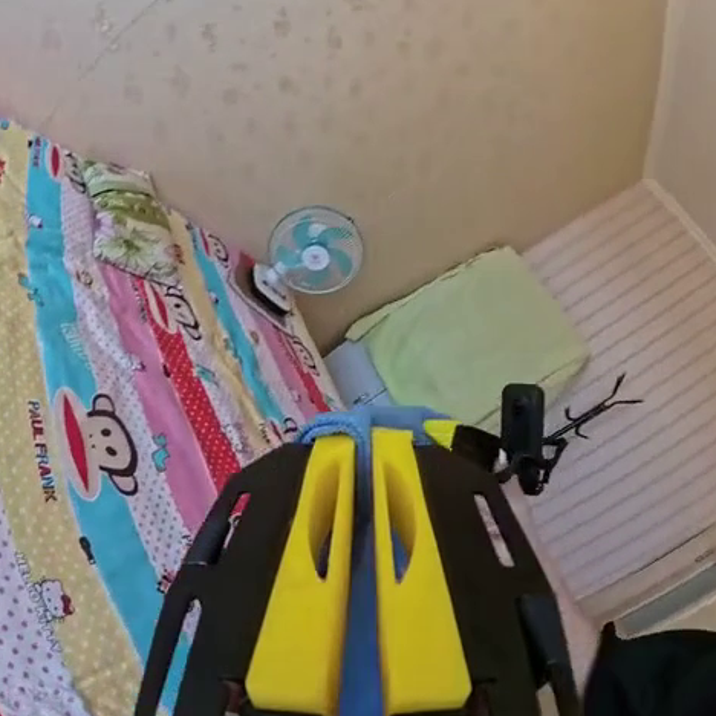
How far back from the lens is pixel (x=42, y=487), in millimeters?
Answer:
~522 mm
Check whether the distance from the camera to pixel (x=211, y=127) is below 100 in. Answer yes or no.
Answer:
yes
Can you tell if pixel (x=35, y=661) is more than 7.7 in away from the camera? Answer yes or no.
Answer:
yes
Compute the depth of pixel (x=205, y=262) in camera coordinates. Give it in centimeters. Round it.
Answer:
~149 cm
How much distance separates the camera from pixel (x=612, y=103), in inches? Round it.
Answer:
~72 in
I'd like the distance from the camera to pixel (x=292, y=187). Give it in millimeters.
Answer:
~1676 mm
